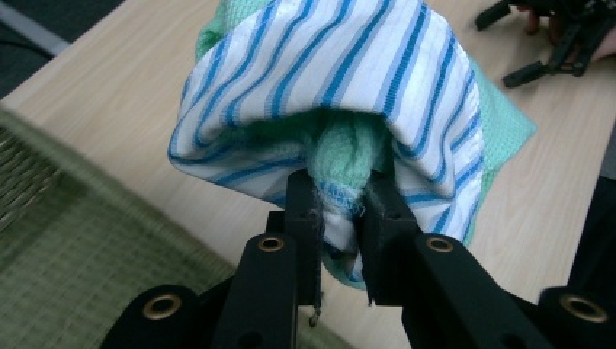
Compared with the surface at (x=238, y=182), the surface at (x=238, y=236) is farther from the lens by 7.4in.
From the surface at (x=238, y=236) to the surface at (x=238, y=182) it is 7.9in.
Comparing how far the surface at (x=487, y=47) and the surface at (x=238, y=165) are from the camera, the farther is the surface at (x=487, y=47).
